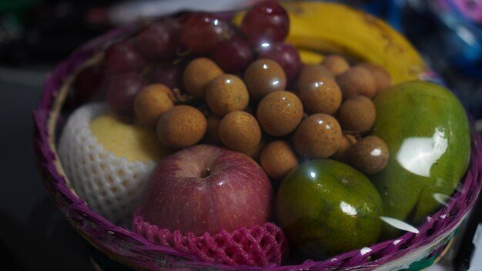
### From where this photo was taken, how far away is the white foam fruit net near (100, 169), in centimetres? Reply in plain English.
That's 47.6 centimeters.

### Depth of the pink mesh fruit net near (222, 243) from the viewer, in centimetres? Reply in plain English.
The camera is 41.4 centimeters from the pink mesh fruit net near (222, 243).

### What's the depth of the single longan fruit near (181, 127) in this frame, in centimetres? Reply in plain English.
Its depth is about 44.8 centimeters.

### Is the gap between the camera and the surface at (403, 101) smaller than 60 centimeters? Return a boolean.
True

